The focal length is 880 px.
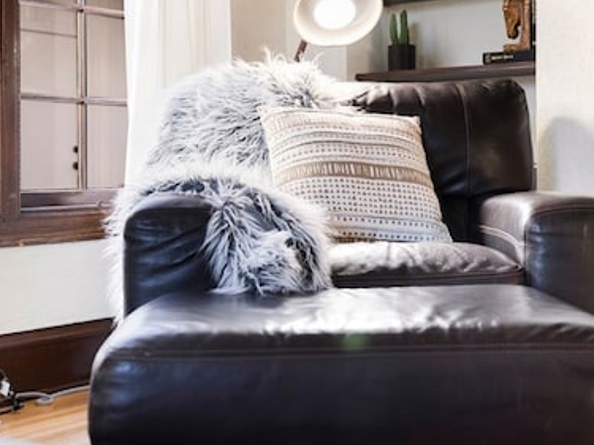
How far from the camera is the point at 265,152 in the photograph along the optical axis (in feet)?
7.07

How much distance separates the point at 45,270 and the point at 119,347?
57.9 inches

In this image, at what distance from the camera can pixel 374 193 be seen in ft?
6.73

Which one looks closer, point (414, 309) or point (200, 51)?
point (414, 309)

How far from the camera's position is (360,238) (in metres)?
2.03

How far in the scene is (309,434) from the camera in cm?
120

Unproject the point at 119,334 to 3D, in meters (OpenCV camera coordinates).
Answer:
(-0.25, 0.16, 1.27)

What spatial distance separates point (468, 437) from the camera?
1203 millimetres

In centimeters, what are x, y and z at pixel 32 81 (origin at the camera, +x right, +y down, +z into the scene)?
(-82, -44, 278)

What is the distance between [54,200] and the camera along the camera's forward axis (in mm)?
2731

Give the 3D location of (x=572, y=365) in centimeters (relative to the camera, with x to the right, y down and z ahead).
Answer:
(38, 20, 120)

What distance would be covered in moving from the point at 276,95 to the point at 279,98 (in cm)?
1

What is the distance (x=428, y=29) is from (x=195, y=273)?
2084 millimetres

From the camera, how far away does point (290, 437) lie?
1.20 m

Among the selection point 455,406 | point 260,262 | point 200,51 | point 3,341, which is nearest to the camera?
point 455,406

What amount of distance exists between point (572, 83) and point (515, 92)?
319 millimetres

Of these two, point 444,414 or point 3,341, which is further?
point 3,341

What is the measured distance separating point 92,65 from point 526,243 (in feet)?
5.64

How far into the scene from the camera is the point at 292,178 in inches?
80.4

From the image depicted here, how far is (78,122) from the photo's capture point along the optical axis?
286 centimetres

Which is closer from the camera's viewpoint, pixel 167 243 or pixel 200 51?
pixel 167 243

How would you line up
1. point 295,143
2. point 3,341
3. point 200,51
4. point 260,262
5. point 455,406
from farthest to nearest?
point 200,51 > point 3,341 > point 295,143 > point 260,262 > point 455,406

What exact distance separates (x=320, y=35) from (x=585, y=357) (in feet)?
5.49
